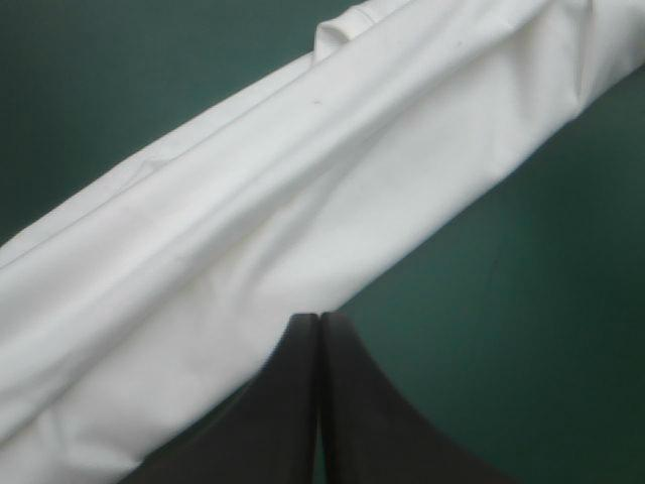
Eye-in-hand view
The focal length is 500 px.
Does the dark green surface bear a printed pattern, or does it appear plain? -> It appears plain.
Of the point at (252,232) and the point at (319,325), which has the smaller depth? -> the point
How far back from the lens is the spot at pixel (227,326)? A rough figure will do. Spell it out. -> twenty-six centimetres
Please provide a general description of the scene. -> A length of white fabric lies diagonally across a dark green surface, with loose folds running along it. The dark, pointed end of a gripper extends into view from the bottom edge. No other distinct objects are visible.
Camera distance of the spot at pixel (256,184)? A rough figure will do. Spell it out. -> twenty-six centimetres
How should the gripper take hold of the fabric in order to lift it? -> Pinch a raised fold or edge gently.
